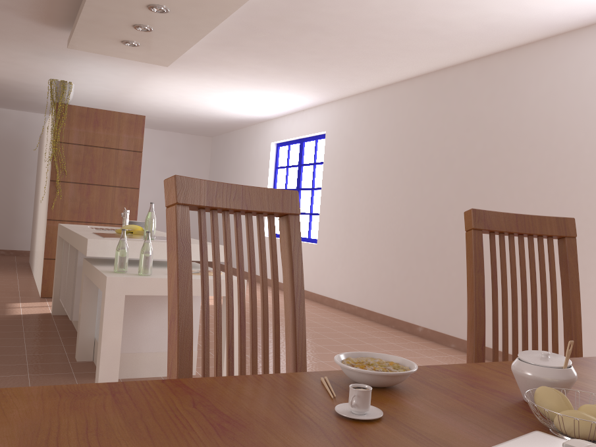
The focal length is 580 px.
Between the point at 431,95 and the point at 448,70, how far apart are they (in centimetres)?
28

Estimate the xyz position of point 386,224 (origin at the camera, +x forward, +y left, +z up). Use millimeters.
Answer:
(6052, -916, -6)

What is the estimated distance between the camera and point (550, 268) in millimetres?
1589

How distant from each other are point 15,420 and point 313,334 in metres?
4.55

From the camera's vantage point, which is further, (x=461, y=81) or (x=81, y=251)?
(x=461, y=81)

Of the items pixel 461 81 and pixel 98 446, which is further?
pixel 461 81

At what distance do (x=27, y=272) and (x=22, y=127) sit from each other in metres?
3.30

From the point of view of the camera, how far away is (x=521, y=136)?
14.8ft

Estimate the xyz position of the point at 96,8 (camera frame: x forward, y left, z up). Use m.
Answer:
(4.06, 1.40, 1.50)

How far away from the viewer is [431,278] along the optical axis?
5.36m

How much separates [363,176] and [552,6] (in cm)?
304

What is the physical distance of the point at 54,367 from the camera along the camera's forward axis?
3534mm

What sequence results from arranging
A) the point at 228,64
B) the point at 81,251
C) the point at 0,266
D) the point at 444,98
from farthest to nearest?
1. the point at 0,266
2. the point at 228,64
3. the point at 444,98
4. the point at 81,251

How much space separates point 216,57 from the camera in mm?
5618

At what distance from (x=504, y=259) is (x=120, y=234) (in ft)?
9.74

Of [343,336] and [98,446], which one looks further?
[343,336]

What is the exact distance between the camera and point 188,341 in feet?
3.48

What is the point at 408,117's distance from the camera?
5824 mm

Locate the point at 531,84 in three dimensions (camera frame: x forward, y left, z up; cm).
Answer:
(445, -179, 107)

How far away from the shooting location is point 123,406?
76 centimetres

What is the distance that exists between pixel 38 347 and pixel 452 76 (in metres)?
4.05

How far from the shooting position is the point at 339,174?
22.9 feet

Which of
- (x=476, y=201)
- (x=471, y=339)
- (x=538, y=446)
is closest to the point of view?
(x=538, y=446)
